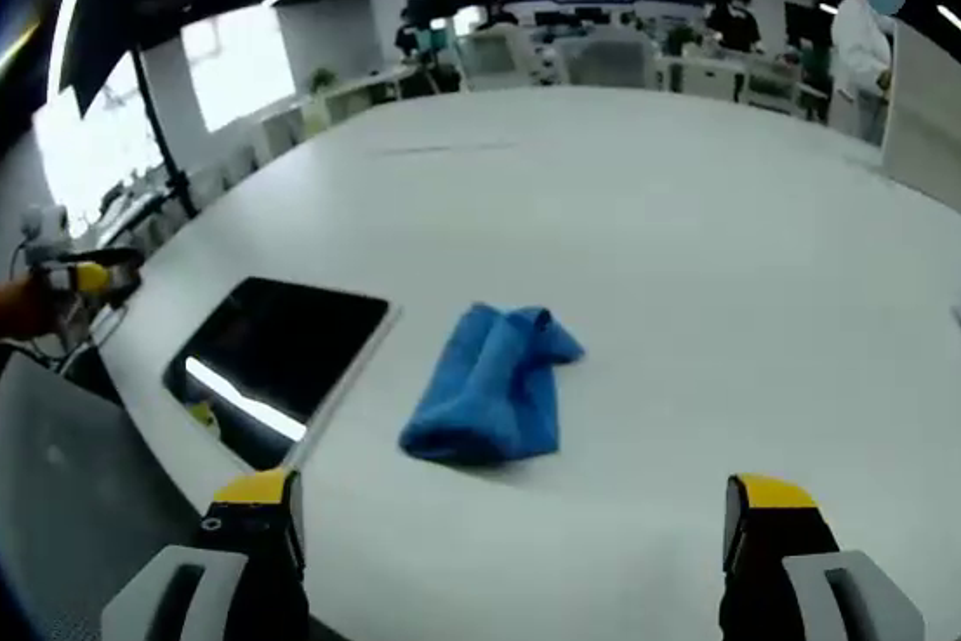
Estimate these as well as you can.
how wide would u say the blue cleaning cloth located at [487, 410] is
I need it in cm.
7.2 centimeters
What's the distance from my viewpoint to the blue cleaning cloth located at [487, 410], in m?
0.162 meters
